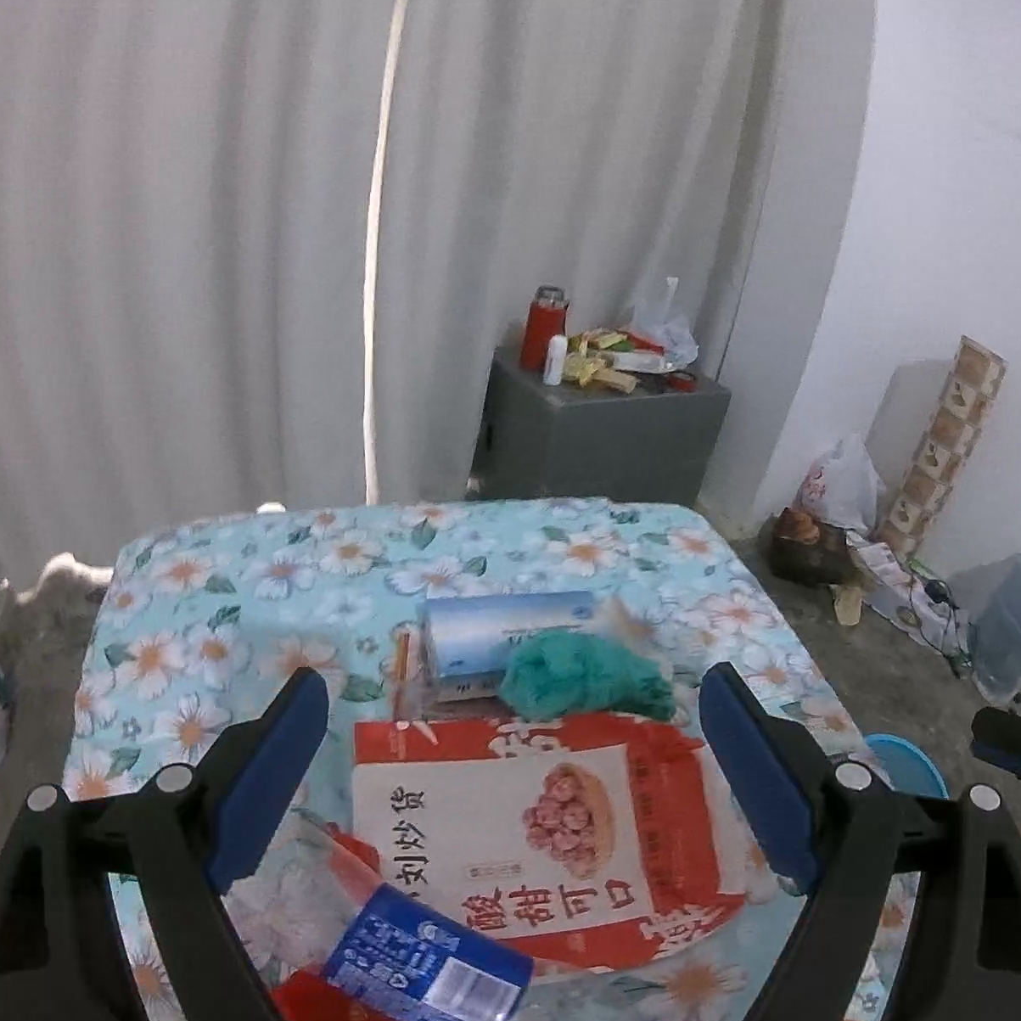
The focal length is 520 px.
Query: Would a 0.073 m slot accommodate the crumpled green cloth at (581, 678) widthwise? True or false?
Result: true
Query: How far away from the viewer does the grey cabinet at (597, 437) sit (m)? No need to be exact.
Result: 1.08
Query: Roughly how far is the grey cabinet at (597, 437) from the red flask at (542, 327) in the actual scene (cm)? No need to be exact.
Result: 27
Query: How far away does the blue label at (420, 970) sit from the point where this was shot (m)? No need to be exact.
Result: 0.15
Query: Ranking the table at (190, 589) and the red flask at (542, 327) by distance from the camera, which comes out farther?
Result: red flask
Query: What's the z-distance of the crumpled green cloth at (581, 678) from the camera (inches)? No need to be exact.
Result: 11
